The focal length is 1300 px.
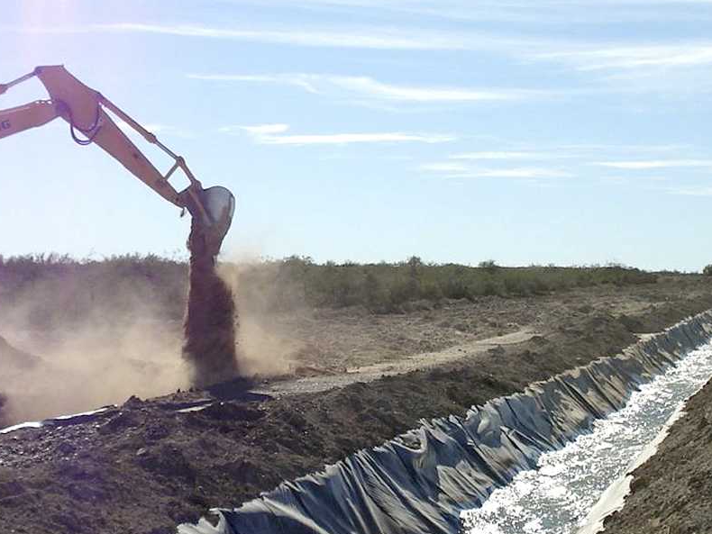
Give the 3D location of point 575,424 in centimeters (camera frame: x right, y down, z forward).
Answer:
(379, 272, 2260)

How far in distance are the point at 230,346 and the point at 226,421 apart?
6952 mm

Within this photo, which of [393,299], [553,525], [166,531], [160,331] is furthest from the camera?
[393,299]

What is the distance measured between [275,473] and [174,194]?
8623mm

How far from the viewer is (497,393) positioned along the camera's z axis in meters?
21.3

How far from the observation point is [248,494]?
12.4 meters

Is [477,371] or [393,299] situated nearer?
[477,371]

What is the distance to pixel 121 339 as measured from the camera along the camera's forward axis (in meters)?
27.1

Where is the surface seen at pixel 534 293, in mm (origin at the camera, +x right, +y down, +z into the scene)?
(8297, 1210, 60767)

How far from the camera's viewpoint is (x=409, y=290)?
1919 inches

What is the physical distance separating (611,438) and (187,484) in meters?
11.5

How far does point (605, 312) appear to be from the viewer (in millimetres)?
46057

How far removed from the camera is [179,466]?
498 inches

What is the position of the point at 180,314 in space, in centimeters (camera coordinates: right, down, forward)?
(-495, 135, 3665)

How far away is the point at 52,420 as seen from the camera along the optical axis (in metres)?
18.8

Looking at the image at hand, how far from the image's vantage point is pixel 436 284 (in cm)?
5235

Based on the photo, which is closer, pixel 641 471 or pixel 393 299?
pixel 641 471

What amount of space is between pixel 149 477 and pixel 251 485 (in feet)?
3.43

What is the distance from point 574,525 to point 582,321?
25.9 meters

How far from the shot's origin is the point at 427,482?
15.8 metres

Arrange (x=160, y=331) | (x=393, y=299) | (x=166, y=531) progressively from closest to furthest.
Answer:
(x=166, y=531) < (x=160, y=331) < (x=393, y=299)

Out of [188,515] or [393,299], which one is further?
[393,299]

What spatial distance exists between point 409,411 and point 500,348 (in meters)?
11.5
